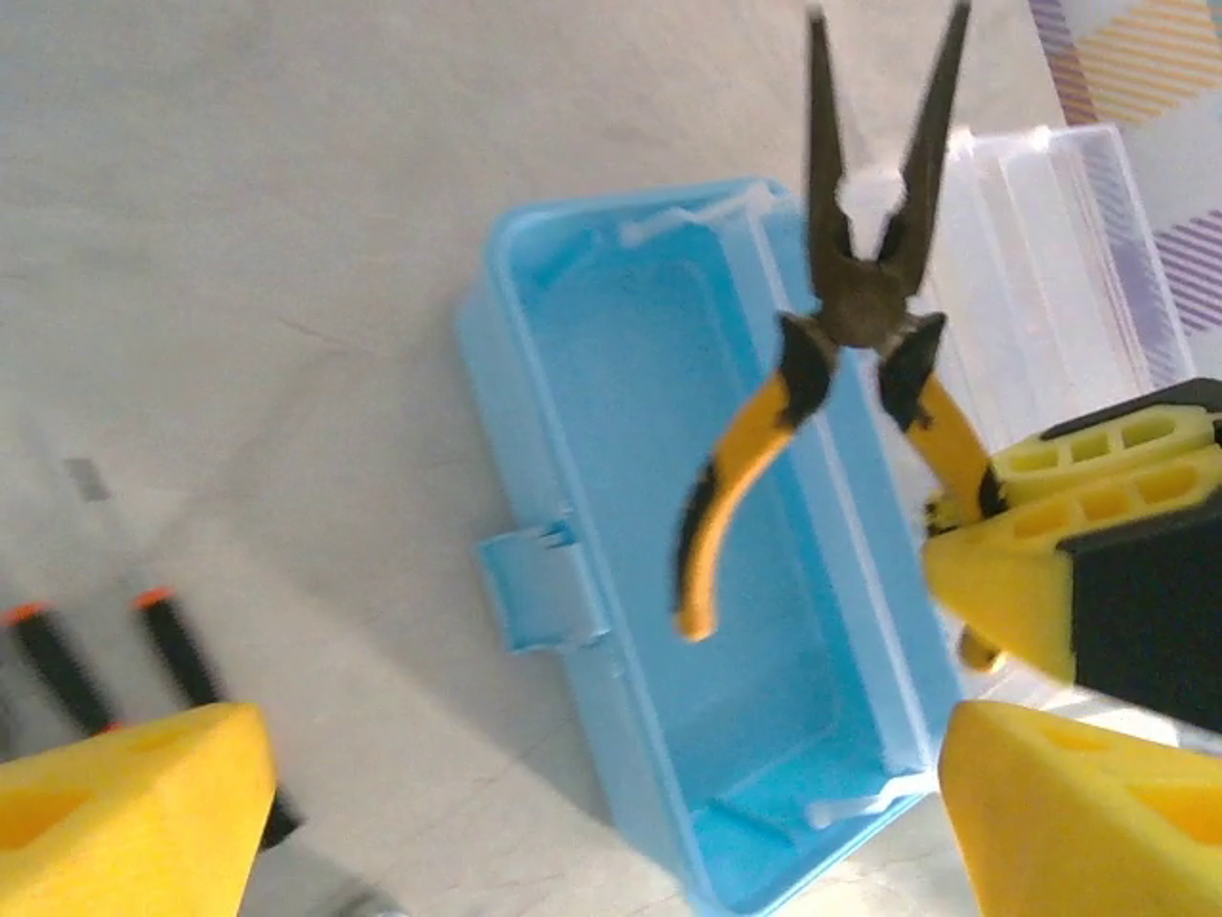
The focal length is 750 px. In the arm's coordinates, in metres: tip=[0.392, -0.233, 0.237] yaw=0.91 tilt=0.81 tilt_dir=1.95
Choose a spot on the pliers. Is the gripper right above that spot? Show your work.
Pliers: at (869, 287)
Going straight down, the gripper lands at: (333, 672)
Offset right in the image ≈ 0.076 m
Offset up in the image ≈ 0.086 m
Image right, in the arm's axes = (cos(yaw), sin(yaw)) = (cos(0.91), sin(0.91)) = (0.614, 0.790)
Image up, in the arm's axes = (-sin(yaw), cos(yaw)) = (-0.790, 0.614)
Move = offset right · image right + offset up · image up = 0.076 · (0.614, 0.790) + 0.086 · (-0.790, 0.614) = (-0.021, 0.113) m
Target = tip + move = (0.392, -0.233) + (-0.021, 0.113) = (0.371, -0.120) m
Length of the move = √((-0.021)² + 0.113²) = 0.115 m
Lined up (within 0.02 m)? 0.115 ≥ 0.02, so no
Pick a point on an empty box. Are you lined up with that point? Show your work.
Empty box: at (669, 421)
Going straight down, the gripper lands at: (333, 672)
Offset right in the image ≈ 0.145 m
Offset up in the image ≈ 0.112 m
Image right, in the arm's axes = (cos(yaw), sin(yaw)) = (cos(0.91), sin(0.91)) = (0.614, 0.790)
Image up, in the arm's axes = (-sin(yaw), cos(yaw)) = (-0.790, 0.614)
Move = offset right · image right + offset up · image up = 0.145 · (0.614, 0.790) + 0.112 · (-0.790, 0.614) = (0.001, 0.183) m
Target = tip + move = (0.392, -0.233) + (0.001, 0.183) = (0.393, -0.050) m
Length of the move = √(0.001² + 0.183²) = 0.183 m
Lined up (within 0.02 m)? 0.183 ≥ 0.02, so no
